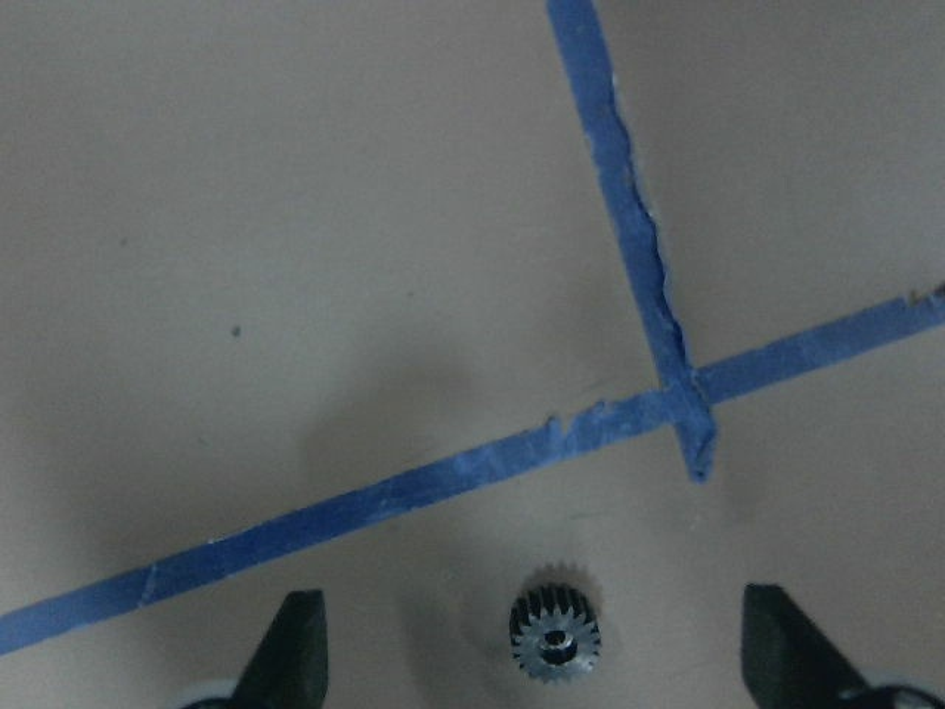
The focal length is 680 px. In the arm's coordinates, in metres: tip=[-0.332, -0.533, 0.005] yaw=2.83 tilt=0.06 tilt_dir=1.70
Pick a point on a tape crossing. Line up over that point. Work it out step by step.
Tape crossing: at (682, 403)
Going straight down, the gripper lands at: (524, 575)
Offset right in the image ≈ 0.038 m
Offset up in the image ≈ 0.044 m
Image right, in the arm's axes = (cos(yaw), sin(yaw)) = (cos(2.83), sin(2.83)) = (-0.952, 0.307)
Image up, in the arm's axes = (-sin(yaw), cos(yaw)) = (-0.307, -0.952)
Move = offset right * image right + offset up * image up = 0.038 * (-0.952, 0.307) + 0.044 * (-0.307, -0.952) = (-0.050, -0.030) m
Goal = tip + move = (-0.332, -0.533) + (-0.050, -0.030) = (-0.382, -0.563) m
Length of the move = sqrt((-0.050)^2 + (-0.030)^2) = 0.058 m
Lined up already (within 0.02 m)? 0.058 >= 0.02, so no
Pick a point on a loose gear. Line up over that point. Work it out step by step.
Loose gear: at (554, 640)
Going straight down, the gripper lands at: (524, 575)
Offset right in the image ≈ 0.007 m
Offset up in the image ≈ -0.015 m
Image right, in the arm's axes = (cos(yaw), sin(yaw)) = (cos(2.83), sin(2.83)) = (-0.952, 0.307)
Image up, in the arm's axes = (-sin(yaw), cos(yaw)) = (-0.307, -0.952)
Move = offset right * image right + offset up * image up = 0.007 * (-0.952, 0.307) + (-0.015) * (-0.307, -0.952) = (-0.002, 0.016) m
Goal = tip + move = (-0.332, -0.533) + (-0.002, 0.016) = (-0.334, -0.517) m
Length of the move = sqrt((-0.002)^2 + 0.016^2) = 0.016 m
Lined up already (within 0.02 m)? 0.016 < 0.02, so yes
